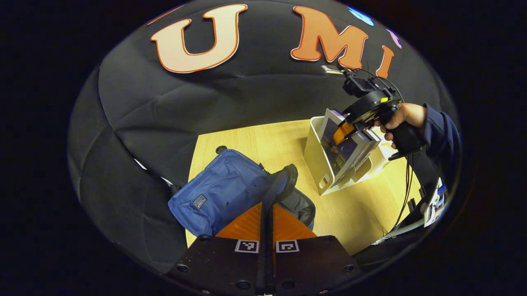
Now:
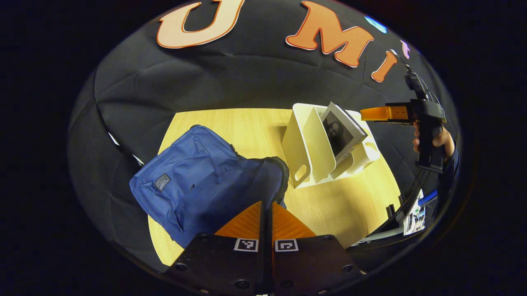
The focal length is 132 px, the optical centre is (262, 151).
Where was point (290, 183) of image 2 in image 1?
[315, 190]
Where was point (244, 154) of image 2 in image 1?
[270, 169]
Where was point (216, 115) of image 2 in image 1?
[238, 134]
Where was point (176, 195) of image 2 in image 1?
[212, 212]
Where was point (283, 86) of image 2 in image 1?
[296, 100]
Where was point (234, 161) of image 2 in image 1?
[264, 178]
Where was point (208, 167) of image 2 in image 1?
[241, 186]
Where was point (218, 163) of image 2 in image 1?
[249, 181]
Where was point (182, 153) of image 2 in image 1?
[215, 175]
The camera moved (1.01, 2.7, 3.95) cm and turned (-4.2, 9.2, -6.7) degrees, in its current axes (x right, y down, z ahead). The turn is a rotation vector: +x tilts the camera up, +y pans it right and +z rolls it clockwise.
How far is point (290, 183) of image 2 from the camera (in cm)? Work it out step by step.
In image 1: (315, 190)
Lens distortion: too large to triangulate
Estimated depth ≈ 41.7 cm
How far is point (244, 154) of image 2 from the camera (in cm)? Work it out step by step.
In image 1: (270, 169)
Lens distortion: small
Corrected for the turn = (270, 169) rotated by (4.2, -9.2, 6.7) degrees = (247, 159)
Parallax in y = 159 − 154 = 5 px, too small to triangulate
Estimated depth ≈ 47.0 cm
